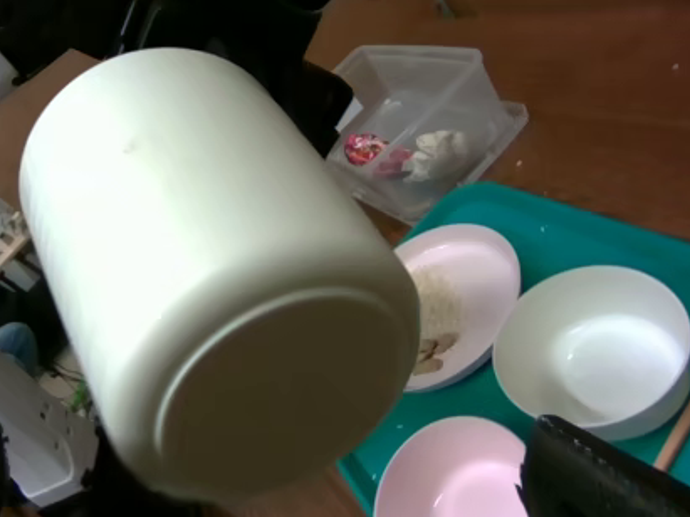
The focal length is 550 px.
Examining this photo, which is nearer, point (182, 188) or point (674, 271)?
point (182, 188)

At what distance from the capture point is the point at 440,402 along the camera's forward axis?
472 mm

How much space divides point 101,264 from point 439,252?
51.5 centimetres

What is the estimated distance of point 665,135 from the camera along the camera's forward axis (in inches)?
20.47

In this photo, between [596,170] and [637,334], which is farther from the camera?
[596,170]

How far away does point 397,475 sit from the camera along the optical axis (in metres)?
0.397

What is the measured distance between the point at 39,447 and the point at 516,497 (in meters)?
0.354

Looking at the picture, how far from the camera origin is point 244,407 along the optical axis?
9.1cm

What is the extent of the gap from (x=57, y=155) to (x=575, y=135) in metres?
0.578

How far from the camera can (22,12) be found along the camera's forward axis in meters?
0.227

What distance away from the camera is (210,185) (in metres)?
0.090

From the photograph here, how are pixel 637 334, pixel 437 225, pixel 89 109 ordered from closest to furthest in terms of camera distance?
pixel 89 109 → pixel 637 334 → pixel 437 225

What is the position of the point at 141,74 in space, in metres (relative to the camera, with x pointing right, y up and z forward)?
(-0.043, 0.039, 0.109)

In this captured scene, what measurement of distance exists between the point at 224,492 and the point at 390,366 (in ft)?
0.130

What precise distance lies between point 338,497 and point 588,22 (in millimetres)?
623

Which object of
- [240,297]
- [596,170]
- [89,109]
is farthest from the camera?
[596,170]

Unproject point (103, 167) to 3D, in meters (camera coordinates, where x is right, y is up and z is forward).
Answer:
(-0.045, 0.017, 0.096)

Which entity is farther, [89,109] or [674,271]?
[674,271]

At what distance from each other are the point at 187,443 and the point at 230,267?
0.107 ft

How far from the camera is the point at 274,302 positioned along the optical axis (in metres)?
0.082

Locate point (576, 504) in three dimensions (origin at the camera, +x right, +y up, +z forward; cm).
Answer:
(3.3, -3.6, 8.6)

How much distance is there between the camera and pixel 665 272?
43.2 centimetres

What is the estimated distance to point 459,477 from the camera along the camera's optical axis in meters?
0.405
